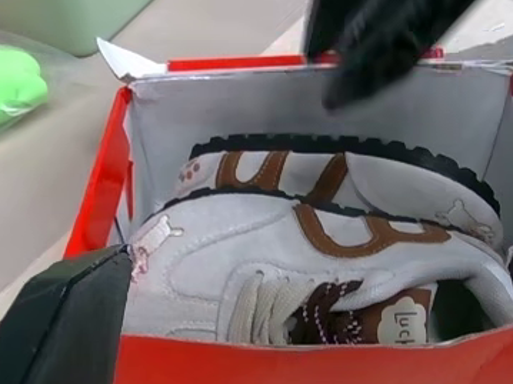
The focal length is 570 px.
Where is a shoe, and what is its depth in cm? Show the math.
Position in the image: (392, 179)
Edges: (191, 154), (497, 204)
Span in pixels = sqrt((497 - 191)^2 + (204 - 154)^2) = 310 px
Real span ≈ 13.5 cm
Depth = focal length * real span / span in pixels = 570 * 13.5 / 310 = 24.8 cm
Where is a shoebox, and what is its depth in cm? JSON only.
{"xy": [467, 107], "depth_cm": 27.0}
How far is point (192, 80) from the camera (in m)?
0.260
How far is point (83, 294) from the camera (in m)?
0.078
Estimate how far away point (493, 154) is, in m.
0.279
